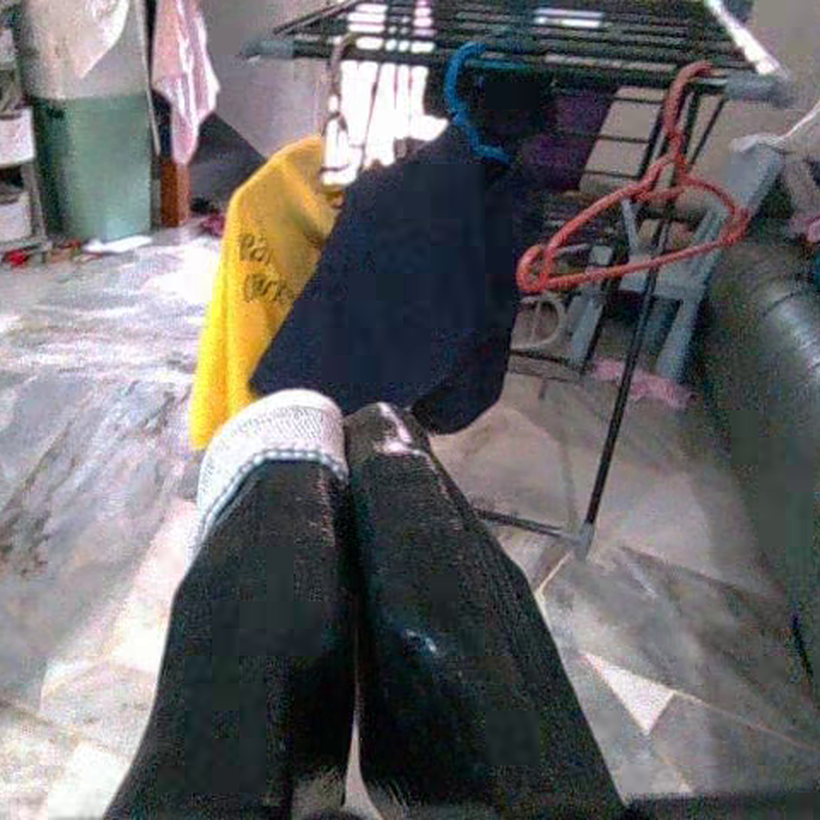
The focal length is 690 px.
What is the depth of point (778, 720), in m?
0.977
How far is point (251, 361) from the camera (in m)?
0.772
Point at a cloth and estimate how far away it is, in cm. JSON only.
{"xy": [402, 320], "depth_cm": 72.9}
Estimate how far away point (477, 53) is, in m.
0.697
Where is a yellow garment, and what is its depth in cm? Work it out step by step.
Pixel: (281, 214)
Endpoints: (190, 424), (314, 138)
Apparent size = sqrt((314 - 190)**2 + (424 - 138)**2) = 312 px
Actual size ~ 35.7 cm
Depth = focal length * actual size / apparent size = 690 * 35.7 / 312 = 79.0 cm
